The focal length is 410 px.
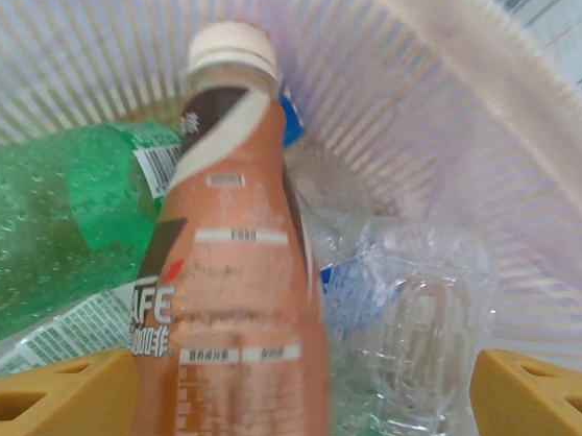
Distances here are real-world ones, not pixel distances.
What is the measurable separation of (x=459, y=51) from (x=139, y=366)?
0.118m

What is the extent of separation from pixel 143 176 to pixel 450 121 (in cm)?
10.4

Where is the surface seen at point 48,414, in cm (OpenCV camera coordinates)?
(-3.8, 3.1, 6.5)

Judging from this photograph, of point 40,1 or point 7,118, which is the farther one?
point 7,118

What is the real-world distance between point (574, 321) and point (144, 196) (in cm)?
15.6

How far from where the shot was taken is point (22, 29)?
0.372 feet

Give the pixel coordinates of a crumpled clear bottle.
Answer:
(418, 307)

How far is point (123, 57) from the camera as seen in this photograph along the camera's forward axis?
0.149 metres

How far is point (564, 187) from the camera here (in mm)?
117

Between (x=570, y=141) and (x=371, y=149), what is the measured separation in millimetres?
81

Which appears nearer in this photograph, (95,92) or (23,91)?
(23,91)

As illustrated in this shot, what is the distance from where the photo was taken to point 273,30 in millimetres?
143

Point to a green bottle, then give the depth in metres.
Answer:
(43,223), 0.117 metres

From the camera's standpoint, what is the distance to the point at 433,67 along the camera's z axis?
12.3cm

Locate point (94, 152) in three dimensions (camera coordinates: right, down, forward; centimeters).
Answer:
(-6.6, -2.2, 13.8)

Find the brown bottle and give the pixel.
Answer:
(231, 286)

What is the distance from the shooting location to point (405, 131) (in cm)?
15.3

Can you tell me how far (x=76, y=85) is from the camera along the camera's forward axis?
5.69 inches

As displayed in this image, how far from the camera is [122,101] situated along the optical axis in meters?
0.169
